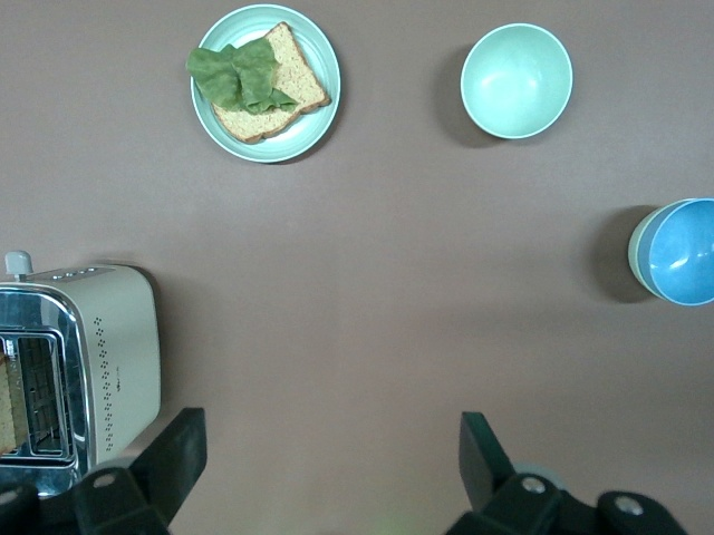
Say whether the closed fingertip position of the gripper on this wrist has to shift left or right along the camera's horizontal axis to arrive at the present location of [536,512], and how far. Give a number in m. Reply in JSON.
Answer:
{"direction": "right", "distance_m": 0.049}

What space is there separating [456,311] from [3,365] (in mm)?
556

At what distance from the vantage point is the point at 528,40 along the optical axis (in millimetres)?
527

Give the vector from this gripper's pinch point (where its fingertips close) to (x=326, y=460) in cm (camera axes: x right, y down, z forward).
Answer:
(-4.2, 22.9, 50.0)

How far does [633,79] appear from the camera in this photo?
0.565m

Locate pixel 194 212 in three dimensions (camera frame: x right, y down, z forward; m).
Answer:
(-0.238, -0.086, 0.619)

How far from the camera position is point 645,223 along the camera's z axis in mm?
555

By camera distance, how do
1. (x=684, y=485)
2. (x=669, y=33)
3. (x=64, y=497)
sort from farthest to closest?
(x=684, y=485)
(x=669, y=33)
(x=64, y=497)

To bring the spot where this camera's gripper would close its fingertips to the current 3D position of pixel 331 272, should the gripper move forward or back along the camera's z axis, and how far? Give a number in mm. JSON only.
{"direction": "forward", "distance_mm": 458}

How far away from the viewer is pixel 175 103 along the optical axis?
0.596 metres

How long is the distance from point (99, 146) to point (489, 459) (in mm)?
678

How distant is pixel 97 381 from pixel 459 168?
0.520m

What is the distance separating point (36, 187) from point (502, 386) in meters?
0.739

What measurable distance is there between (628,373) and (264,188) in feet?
1.921

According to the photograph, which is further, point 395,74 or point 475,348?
point 475,348

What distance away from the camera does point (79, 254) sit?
0.635 meters

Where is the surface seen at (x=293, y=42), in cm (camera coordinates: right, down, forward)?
(-8.6, -29.6, 55.4)

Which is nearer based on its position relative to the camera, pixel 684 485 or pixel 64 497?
pixel 64 497

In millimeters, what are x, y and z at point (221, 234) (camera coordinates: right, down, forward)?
(-200, -54, 622)

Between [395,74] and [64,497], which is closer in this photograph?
[64,497]

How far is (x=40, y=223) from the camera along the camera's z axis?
0.630 meters

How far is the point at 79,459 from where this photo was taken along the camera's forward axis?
49.2 cm

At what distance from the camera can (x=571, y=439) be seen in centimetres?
63.7

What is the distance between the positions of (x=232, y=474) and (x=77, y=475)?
0.236 meters

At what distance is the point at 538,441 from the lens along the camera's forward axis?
64.0 centimetres

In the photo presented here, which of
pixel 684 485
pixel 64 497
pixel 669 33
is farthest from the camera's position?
pixel 684 485

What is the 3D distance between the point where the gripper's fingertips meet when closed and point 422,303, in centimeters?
46.8
